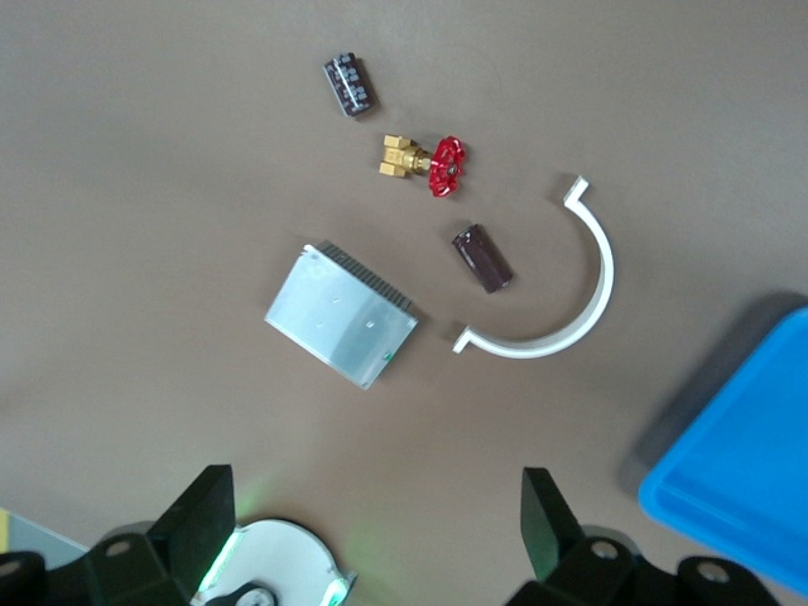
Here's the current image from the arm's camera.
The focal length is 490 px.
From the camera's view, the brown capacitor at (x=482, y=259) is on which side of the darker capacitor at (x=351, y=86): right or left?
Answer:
right
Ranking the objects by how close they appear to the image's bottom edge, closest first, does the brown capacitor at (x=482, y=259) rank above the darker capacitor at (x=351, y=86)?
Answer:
yes
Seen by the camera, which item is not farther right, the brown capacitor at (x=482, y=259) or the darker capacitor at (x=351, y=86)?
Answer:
the darker capacitor
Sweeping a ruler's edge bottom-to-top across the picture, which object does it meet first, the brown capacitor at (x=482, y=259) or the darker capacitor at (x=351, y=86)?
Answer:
the brown capacitor
